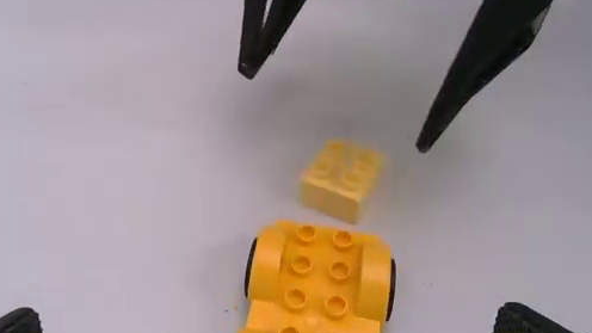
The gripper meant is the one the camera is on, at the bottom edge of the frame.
> Sighting down the gripper, is the block within 0.03m of that line?
nope
> From the fingertips, how far forward (along the gripper axis) is the block? I need it in meters. Leave out the unit.
0.139
